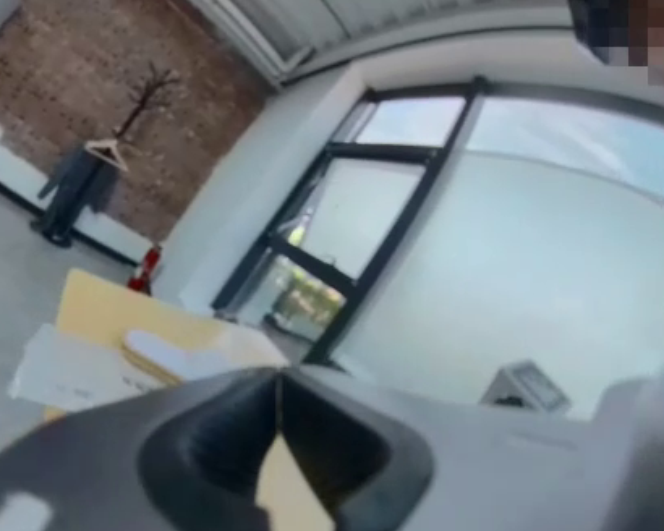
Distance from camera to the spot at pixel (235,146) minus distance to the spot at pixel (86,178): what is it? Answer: 109 cm
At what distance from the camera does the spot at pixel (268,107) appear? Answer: 252 cm
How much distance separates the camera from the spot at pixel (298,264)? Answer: 156 cm
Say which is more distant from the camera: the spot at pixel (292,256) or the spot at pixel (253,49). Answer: The spot at pixel (253,49)
